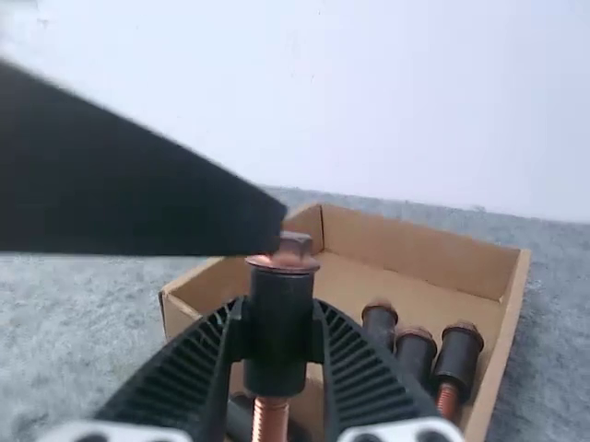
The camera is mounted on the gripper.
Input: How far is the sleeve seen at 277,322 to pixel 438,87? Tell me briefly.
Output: Taking depth into account, the sleeve seen at 277,322 and pixel 438,87 are 32.9 centimetres apart.
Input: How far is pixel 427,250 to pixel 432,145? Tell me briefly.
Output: Taking depth into account, pixel 427,250 and pixel 432,145 are 15.5 centimetres apart.
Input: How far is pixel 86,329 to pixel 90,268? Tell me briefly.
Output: Taking depth into account, pixel 86,329 and pixel 90,268 are 7.8 centimetres apart.
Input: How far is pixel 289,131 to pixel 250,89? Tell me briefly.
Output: Taking depth into account, pixel 289,131 and pixel 250,89 are 6.0 centimetres apart.
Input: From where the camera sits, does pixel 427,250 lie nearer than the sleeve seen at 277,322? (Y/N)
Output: N
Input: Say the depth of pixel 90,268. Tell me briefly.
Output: The camera sees pixel 90,268 at a depth of 31.8 centimetres.
